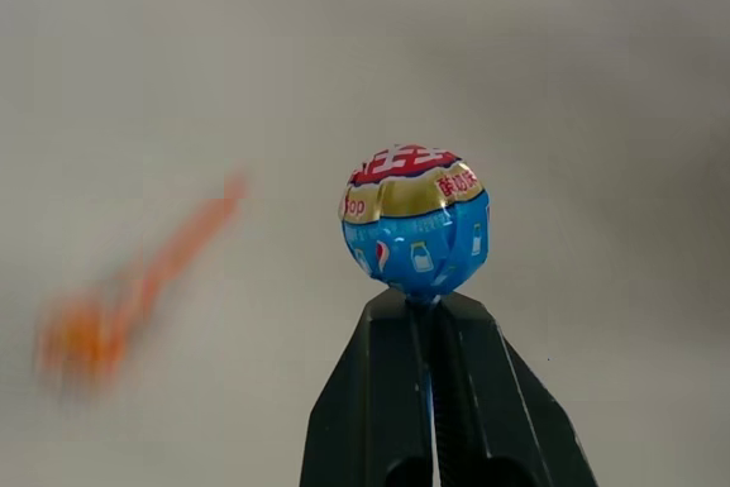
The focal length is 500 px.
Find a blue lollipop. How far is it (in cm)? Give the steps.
Location: (414, 220)
Endpoints: (369, 160), (465, 279)
Size in the image = √((465 − 369)² + (279 − 160)²) = 153 px
Actual size ≈ 2.7 cm
Depth = focal length × actual size ÷ size in the image = 500 × 2.7 ÷ 153 = 8.8 cm
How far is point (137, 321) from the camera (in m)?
0.19
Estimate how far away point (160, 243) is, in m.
0.19
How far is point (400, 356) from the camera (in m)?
0.07
